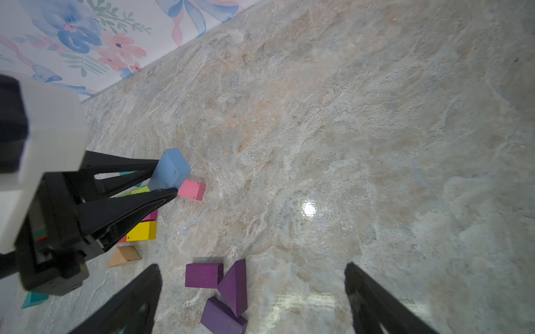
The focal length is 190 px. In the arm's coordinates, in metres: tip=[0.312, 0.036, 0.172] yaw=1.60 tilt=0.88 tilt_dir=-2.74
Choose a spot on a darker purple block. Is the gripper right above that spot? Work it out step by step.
Darker purple block: pixel (203, 274)
Where the gripper would land: (308, 252)
Offset right in the picture ≈ -0.149 m
Offset up in the picture ≈ -0.032 m
Picture right, in the arm's axes = (cos(yaw), sin(yaw)) = (cos(1.60), sin(1.60)) = (-0.029, 1.000)
Picture up, in the arm's axes = (-sin(yaw), cos(yaw)) = (-1.000, -0.029)
Move = offset right · picture right + offset up · picture up = -0.149 · (-0.029, 1.000) + (-0.032) · (-1.000, -0.029) = (0.036, -0.148) m
New position = tip + move = (0.312, 0.036) + (0.036, -0.148) = (0.348, -0.112) m
Length of the move = √(0.036² + (-0.148)²) = 0.152 m
Lined up (within 0.02 m)? 0.152 ≥ 0.02, so no
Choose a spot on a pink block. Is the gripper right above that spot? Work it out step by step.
Pink block: pixel (192, 189)
Where the gripper would land: (308, 252)
Offset right in the picture ≈ -0.183 m
Offset up in the picture ≈ 0.086 m
Picture right, in the arm's axes = (cos(yaw), sin(yaw)) = (cos(1.60), sin(1.60)) = (-0.029, 1.000)
Picture up, in the arm's axes = (-sin(yaw), cos(yaw)) = (-1.000, -0.029)
Move = offset right · picture right + offset up · picture up = -0.183 · (-0.029, 1.000) + 0.086 · (-1.000, -0.029) = (-0.081, -0.185) m
New position = tip + move = (0.312, 0.036) + (-0.081, -0.185) = (0.231, -0.149) m
Length of the move = √((-0.081)² + (-0.185)²) = 0.202 m
Lined up (within 0.02 m)? 0.202 ≥ 0.02, so no
